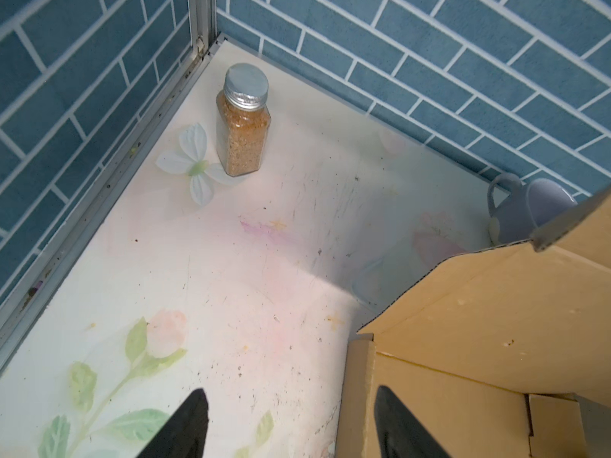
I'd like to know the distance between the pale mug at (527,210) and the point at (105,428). 56.6 cm
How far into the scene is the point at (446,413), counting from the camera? 32.0 cm
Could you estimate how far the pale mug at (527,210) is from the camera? 39.2 cm
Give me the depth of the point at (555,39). 36.4 cm
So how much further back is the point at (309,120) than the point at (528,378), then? 11.7 cm
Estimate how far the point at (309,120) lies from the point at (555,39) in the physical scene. 31.6 cm
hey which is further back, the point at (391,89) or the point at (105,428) the point at (391,89)
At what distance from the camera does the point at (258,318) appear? 29.2 cm
